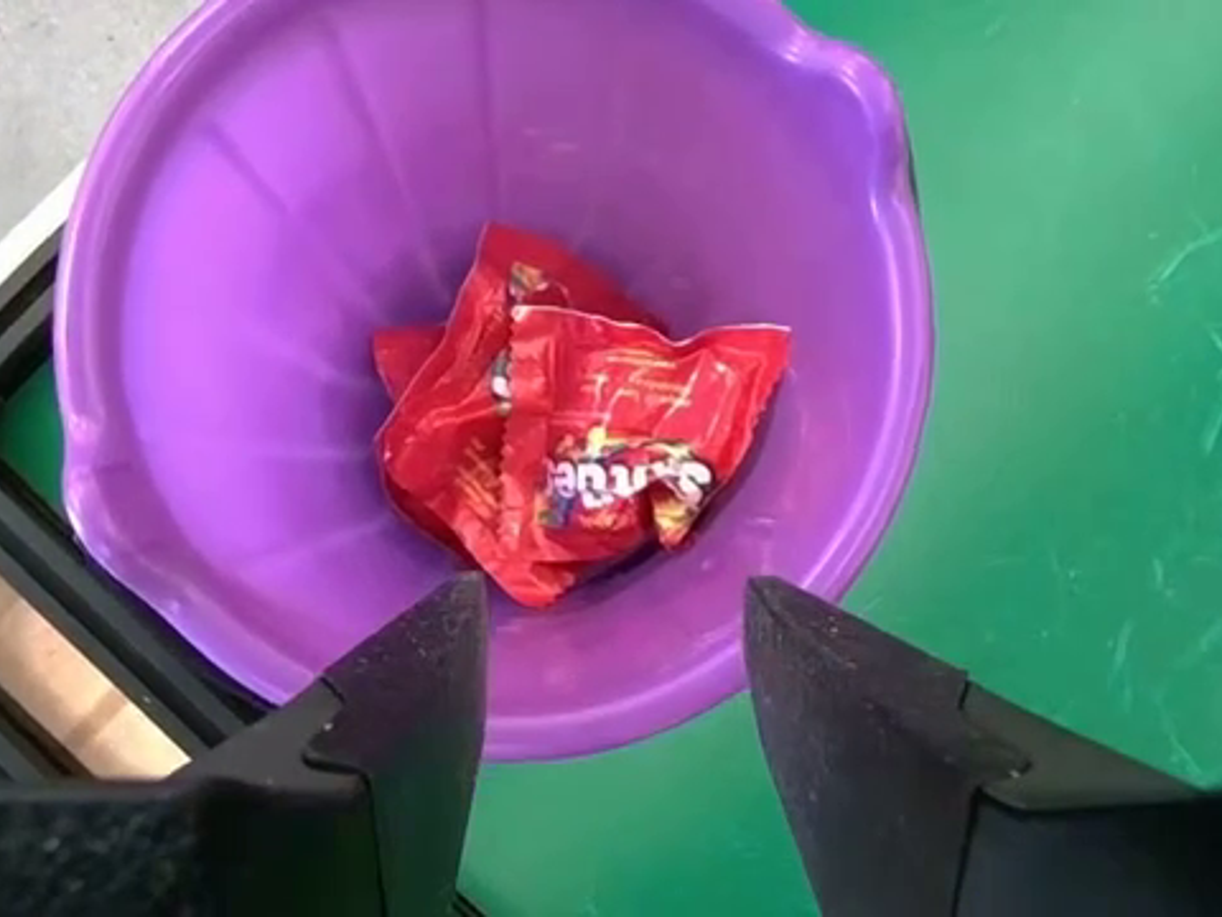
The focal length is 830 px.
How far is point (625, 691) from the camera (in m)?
0.153
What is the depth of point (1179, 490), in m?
0.294
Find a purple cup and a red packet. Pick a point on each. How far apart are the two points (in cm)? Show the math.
Purple cup: at (670, 131), depth ≈ 19.8 cm
Red packet: at (635, 411), depth ≈ 21.5 cm
Gap across the image ≈ 6.7 cm
Depth gap = 21.5 - 19.8 = 1.7 cm
Distance = √(gap across the image² + depth gap²) = √(6.7² + 1.7²) = 6.9 cm
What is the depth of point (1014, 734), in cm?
6.5
